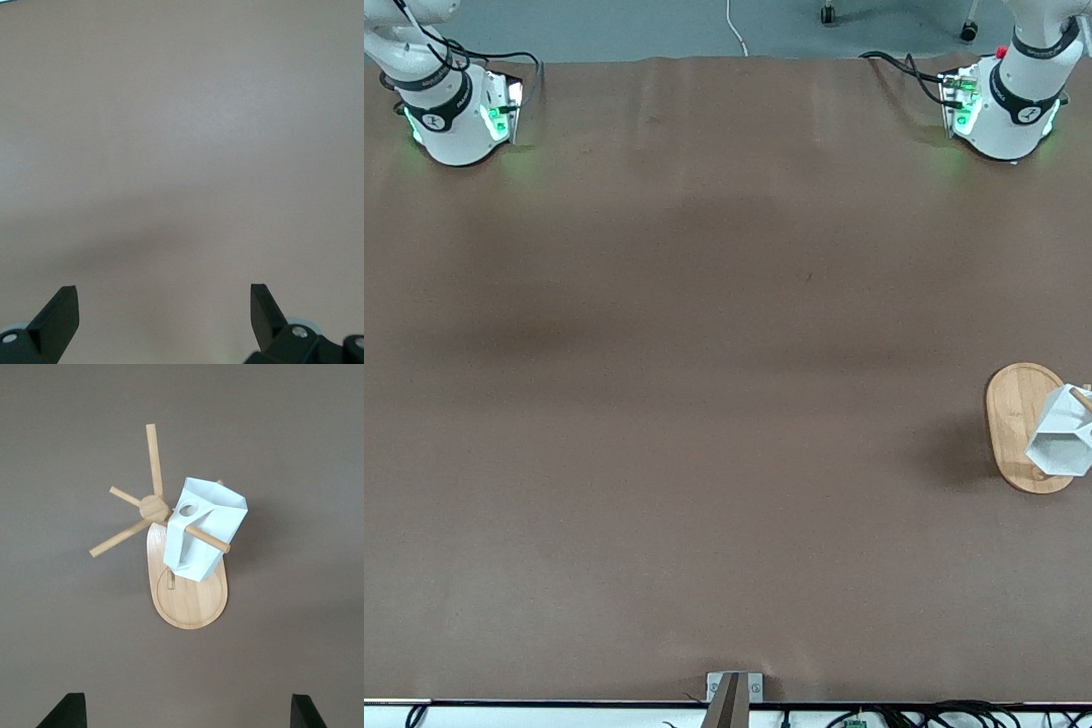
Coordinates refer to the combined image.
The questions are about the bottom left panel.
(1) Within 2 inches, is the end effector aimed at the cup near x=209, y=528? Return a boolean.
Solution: false
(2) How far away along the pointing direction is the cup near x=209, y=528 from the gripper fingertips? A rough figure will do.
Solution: about 23 centimetres
